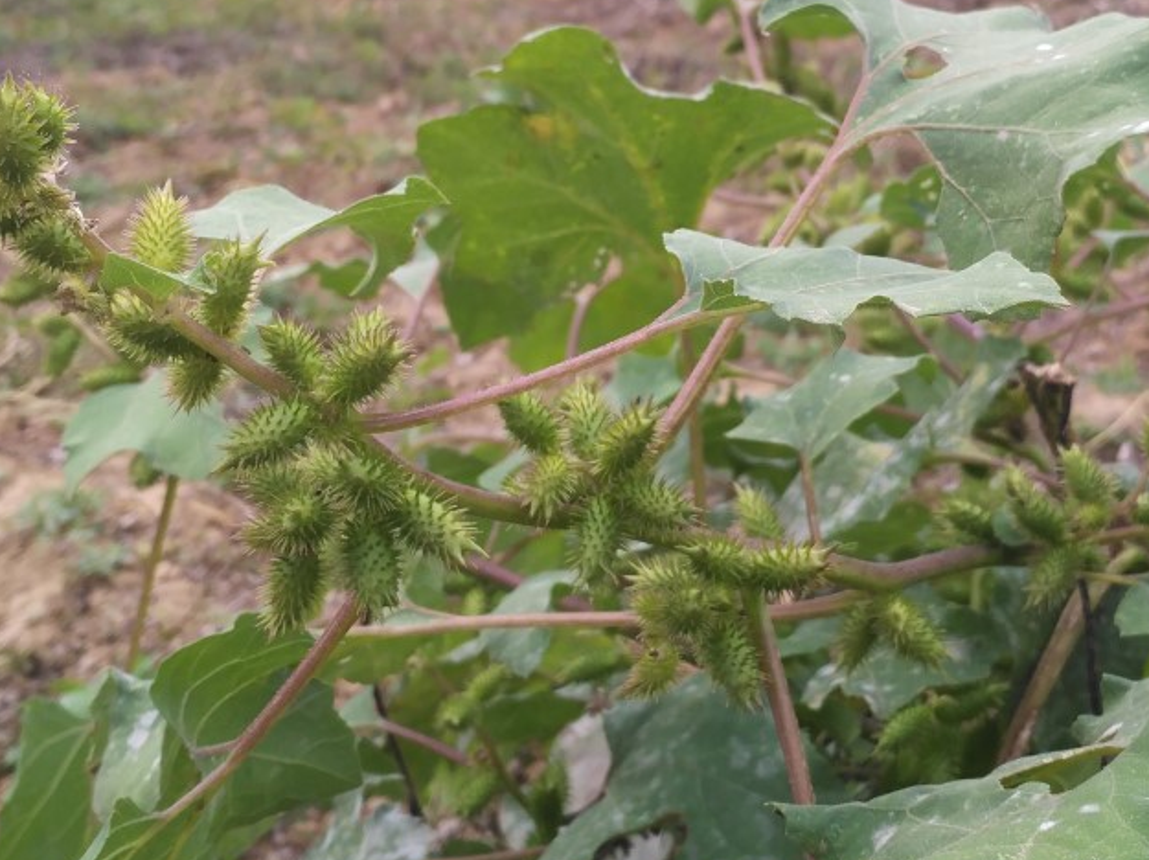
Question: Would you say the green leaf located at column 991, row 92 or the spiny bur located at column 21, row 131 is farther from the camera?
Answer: The green leaf.

